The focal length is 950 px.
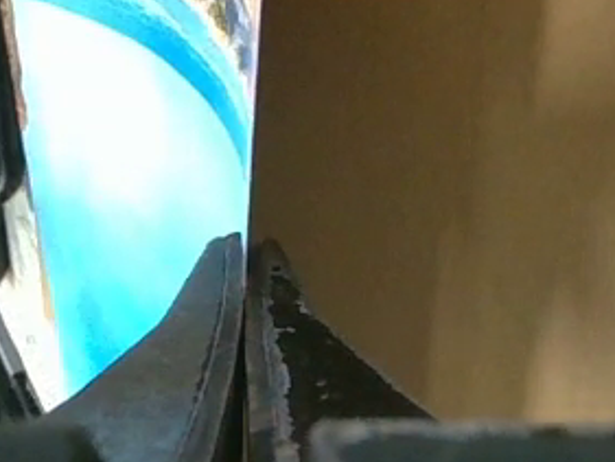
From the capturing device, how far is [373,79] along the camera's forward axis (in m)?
0.169

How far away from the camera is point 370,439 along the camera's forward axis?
0.034 metres

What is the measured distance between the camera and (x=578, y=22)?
0.128 meters

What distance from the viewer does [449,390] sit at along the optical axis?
0.178 meters

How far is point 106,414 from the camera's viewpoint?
79mm

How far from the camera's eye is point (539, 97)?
13.8 cm

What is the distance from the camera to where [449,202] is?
16.2cm

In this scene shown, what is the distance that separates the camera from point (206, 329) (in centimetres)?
10.1

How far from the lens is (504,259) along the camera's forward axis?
15.5 centimetres

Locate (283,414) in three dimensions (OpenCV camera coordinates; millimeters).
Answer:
(-2, 15, 80)
